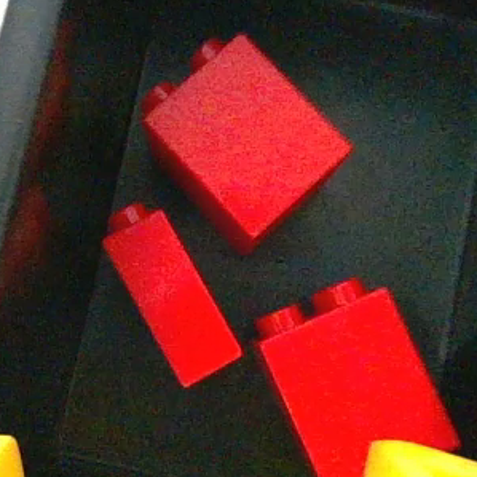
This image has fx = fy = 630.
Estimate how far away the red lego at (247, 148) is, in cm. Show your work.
Real size: about 3.8 cm
Opposite edges: (184, 83), (299, 202)
Size in the image = sqrt((299 - 184)^2 + (202 - 83)^2) = 165 px
Depth = focal length * real size / size in the image = 630 * 3.8 / 165 = 14.5 cm
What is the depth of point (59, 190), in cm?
12.1
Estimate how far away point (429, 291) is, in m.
0.170
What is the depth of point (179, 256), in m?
0.141
